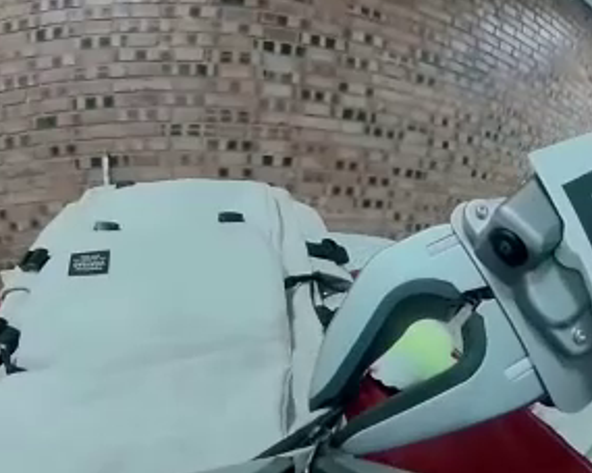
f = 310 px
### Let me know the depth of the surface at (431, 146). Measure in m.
Somewhere near 1.617 meters.

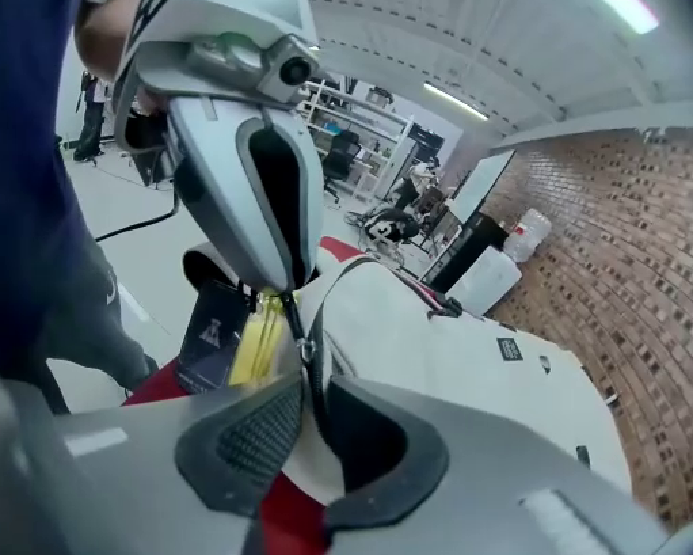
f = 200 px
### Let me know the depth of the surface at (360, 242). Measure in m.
Somewhere near 2.493 meters.

